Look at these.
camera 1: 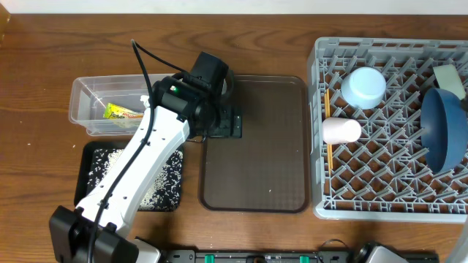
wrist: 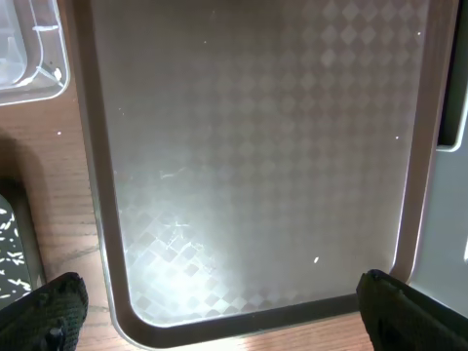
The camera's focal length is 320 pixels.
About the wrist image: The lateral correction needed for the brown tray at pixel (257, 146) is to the right.
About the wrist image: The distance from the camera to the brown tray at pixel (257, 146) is 26.6 cm.
